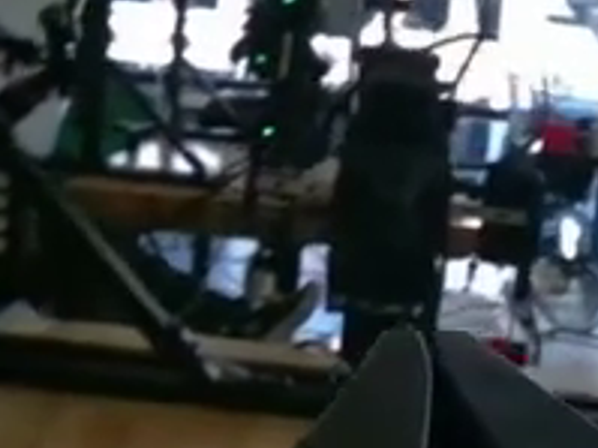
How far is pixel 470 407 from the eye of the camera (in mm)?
86

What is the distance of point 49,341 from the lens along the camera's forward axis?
2.786ft

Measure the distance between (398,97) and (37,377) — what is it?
381 millimetres

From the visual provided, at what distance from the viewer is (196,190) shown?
6.129 feet

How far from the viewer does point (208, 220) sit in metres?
1.845

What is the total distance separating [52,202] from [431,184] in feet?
1.026

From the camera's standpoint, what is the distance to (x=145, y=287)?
2.578 ft

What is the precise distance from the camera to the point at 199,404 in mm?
789

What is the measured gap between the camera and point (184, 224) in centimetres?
184.0

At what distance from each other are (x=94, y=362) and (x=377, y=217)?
1.061 ft

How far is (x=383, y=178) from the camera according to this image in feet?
2.032

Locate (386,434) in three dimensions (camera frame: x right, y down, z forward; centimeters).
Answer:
(0.7, 1.7, 7.9)

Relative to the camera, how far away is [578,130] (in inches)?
170.99

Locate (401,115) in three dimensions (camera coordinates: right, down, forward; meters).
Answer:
(0.067, -0.071, 0.637)

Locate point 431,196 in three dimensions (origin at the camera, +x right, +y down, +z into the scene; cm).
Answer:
(8.3, -1.7, 61.0)

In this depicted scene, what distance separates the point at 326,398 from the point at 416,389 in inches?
28.02
